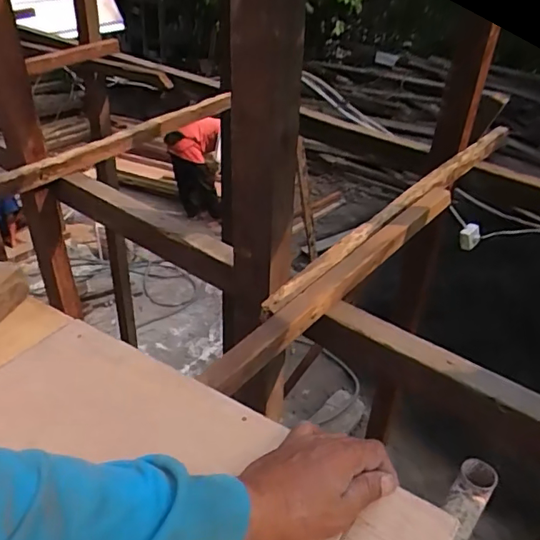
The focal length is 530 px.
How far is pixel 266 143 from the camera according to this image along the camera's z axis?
2.304ft

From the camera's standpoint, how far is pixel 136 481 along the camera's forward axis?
1.057 feet

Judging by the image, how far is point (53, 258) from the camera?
121.0 cm

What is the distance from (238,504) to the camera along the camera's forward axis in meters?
0.35

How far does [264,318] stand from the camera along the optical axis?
0.79m

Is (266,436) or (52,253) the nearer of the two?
(266,436)

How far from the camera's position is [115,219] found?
1.07 m

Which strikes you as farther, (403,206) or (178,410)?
(403,206)

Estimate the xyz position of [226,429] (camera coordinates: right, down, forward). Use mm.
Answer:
(-41, 150, 495)

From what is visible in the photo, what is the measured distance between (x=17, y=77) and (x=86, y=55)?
782 millimetres

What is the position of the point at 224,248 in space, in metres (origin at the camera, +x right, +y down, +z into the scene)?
(-0.087, -0.040, 1.011)

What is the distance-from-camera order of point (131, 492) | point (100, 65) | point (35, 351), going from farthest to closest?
point (100, 65)
point (35, 351)
point (131, 492)

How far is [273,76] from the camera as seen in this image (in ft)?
2.25

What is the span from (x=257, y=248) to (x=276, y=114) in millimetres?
212

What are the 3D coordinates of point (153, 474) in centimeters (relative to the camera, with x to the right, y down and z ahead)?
(-7.3, 12.8, 33.1)

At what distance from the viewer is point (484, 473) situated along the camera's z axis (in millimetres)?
648

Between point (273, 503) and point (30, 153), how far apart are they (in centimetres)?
99.3

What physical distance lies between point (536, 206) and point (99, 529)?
154.1cm

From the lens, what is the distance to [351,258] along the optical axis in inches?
35.57

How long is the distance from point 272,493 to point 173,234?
695 mm

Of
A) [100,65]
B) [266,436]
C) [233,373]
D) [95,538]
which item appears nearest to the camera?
[95,538]

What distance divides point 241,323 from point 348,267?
8.83 inches
